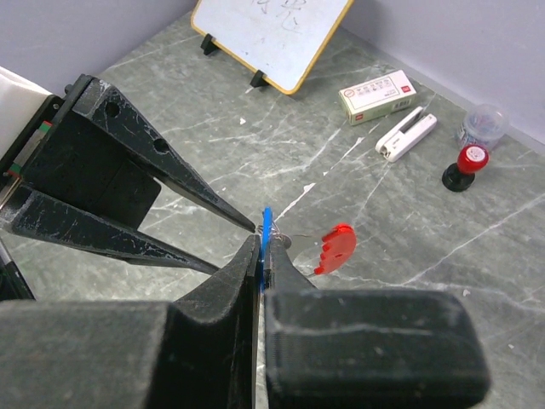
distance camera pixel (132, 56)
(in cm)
70.2 cm.

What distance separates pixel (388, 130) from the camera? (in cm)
55.6 cm.

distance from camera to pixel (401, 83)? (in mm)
546 mm.

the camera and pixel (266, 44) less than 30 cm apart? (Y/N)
N.

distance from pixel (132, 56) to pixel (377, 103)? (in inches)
20.4 in.

